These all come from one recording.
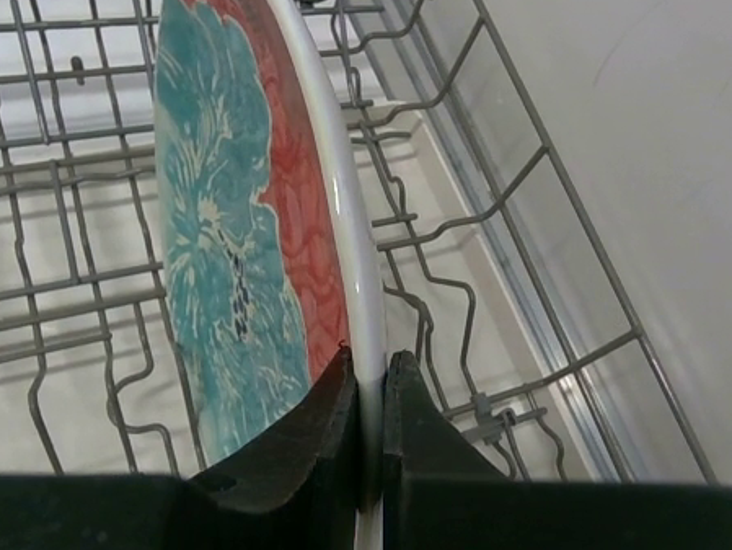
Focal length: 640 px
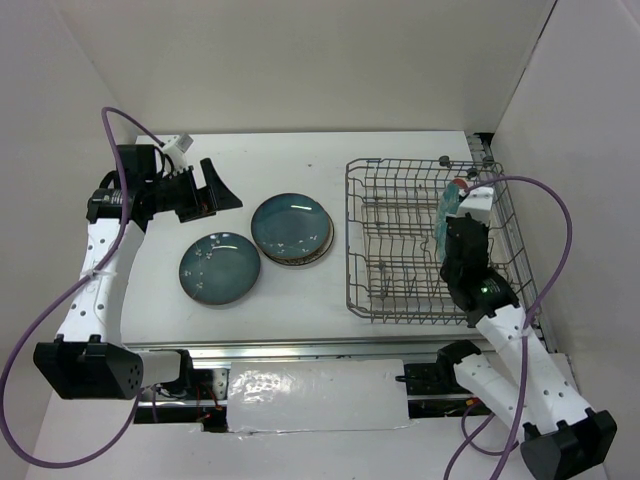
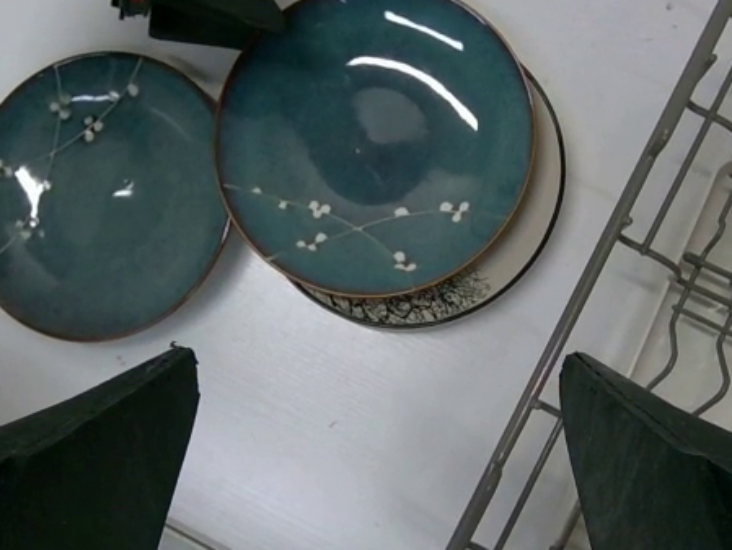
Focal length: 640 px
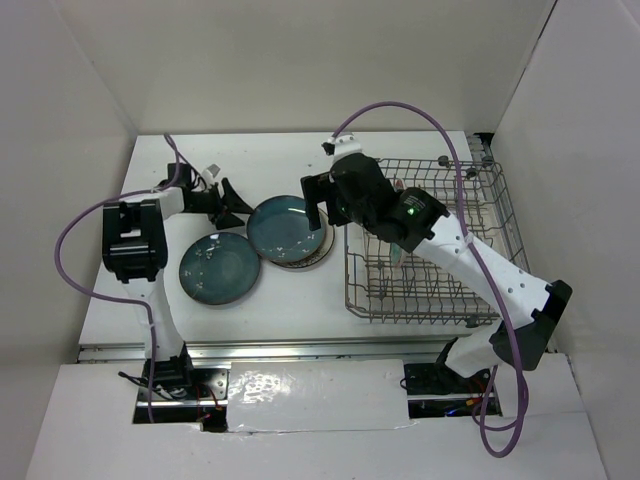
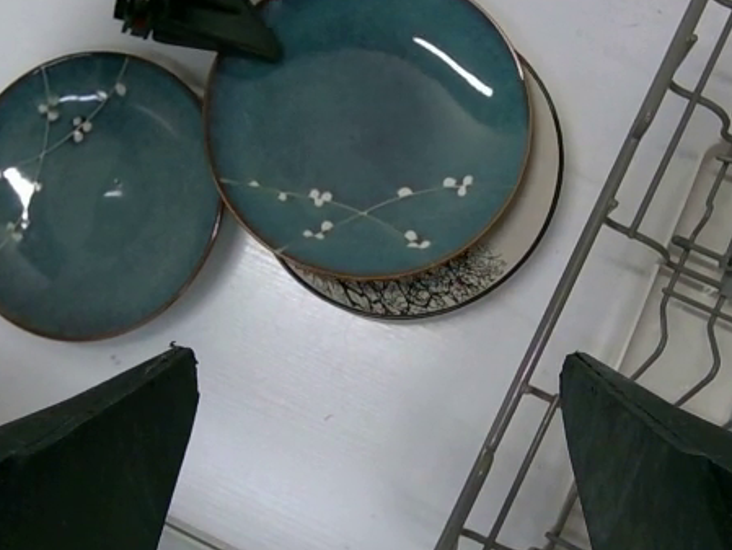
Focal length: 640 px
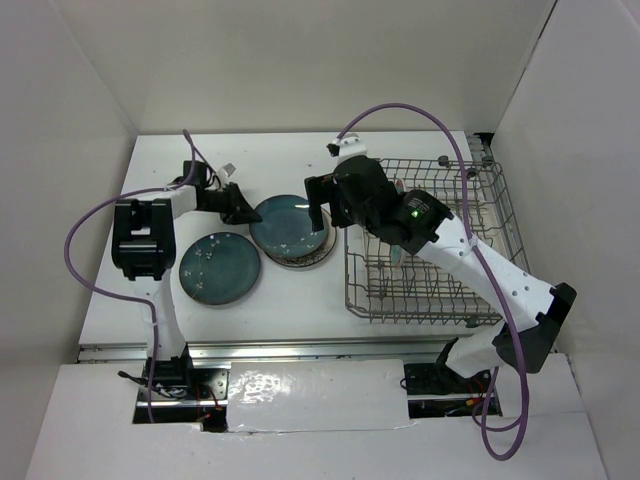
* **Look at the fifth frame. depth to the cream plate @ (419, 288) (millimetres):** 419
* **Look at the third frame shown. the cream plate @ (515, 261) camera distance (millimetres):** 410
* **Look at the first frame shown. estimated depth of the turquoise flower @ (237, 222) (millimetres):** 240
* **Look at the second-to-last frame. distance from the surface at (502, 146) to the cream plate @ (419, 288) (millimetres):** 109
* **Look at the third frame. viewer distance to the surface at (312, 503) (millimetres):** 437
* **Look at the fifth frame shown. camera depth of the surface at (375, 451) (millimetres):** 434
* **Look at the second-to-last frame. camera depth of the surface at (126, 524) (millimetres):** 114
